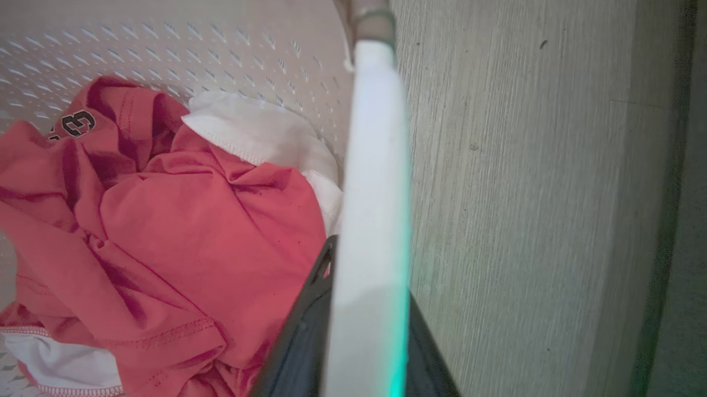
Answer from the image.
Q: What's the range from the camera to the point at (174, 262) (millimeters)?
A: Roughly 161 millimeters.
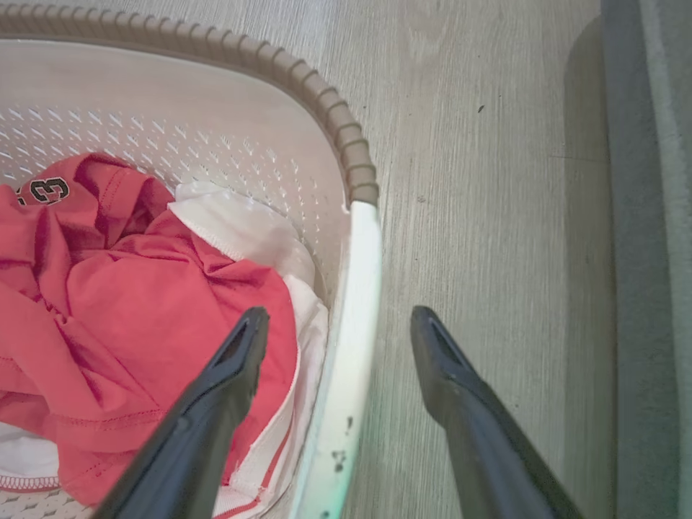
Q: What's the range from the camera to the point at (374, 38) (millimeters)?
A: Roughly 357 millimeters.
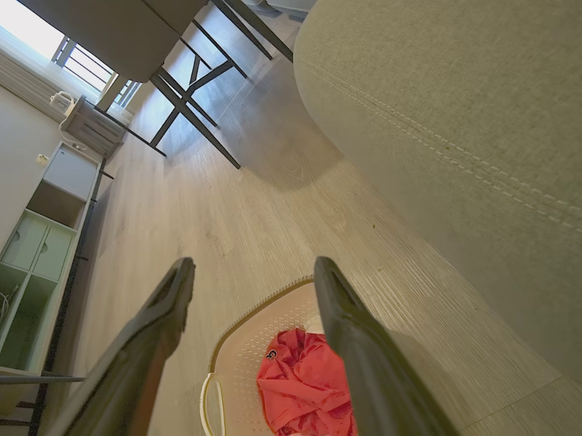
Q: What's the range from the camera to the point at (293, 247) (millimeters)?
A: Roughly 752 millimeters.
